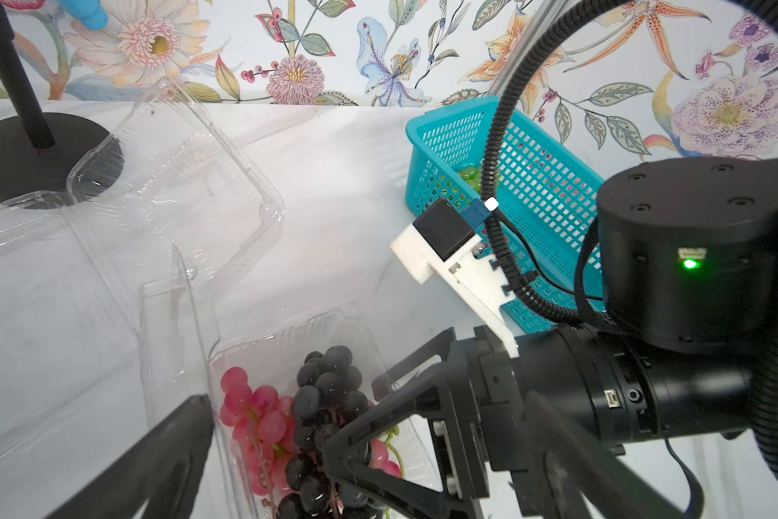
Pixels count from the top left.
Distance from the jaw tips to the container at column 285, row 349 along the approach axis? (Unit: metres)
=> The container at column 285, row 349 is 0.149 m ahead.
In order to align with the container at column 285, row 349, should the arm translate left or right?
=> Confirmed: left.
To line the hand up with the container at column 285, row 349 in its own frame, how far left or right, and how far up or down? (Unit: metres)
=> Shift 0.075 m left and 0.127 m down.
